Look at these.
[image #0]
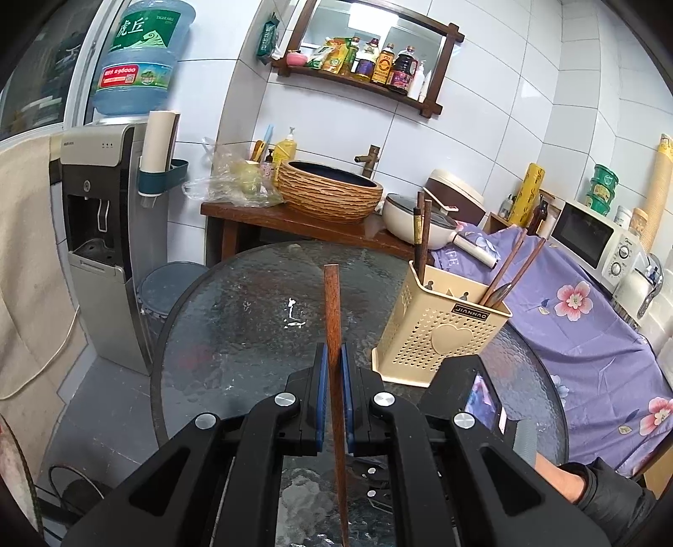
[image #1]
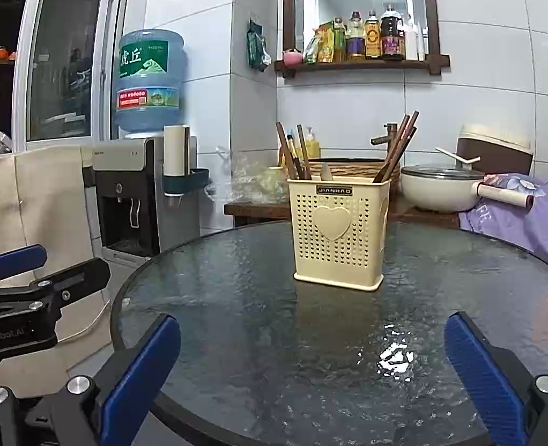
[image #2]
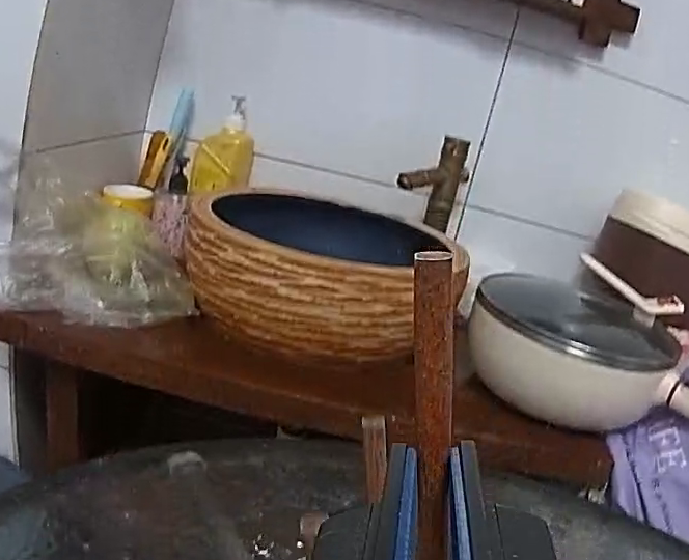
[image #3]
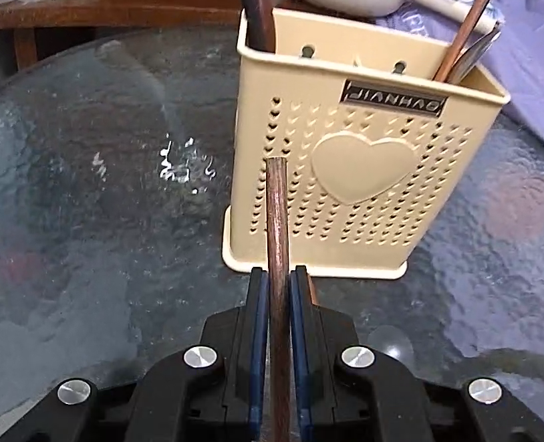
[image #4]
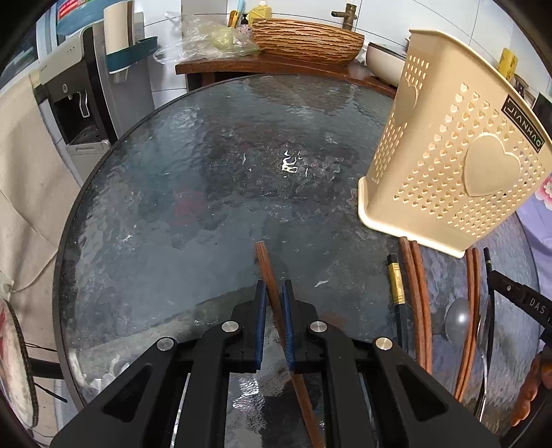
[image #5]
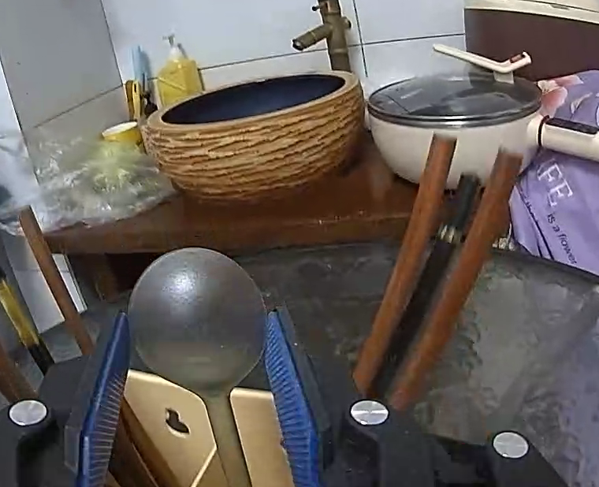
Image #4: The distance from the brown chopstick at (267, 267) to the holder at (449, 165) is 5.4 in.
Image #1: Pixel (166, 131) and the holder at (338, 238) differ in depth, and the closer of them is the holder at (338, 238).
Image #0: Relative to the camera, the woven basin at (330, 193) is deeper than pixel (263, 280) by 11.2 in.
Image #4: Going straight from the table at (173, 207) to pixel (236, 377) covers 5.4 in.
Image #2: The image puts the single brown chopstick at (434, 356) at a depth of 4.9 in.
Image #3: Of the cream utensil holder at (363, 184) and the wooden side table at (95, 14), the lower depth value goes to the cream utensil holder.
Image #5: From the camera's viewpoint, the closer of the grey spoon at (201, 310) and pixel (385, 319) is the grey spoon at (201, 310).
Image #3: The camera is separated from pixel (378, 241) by 10.4 in.
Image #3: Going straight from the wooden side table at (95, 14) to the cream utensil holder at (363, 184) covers 24.3 in.
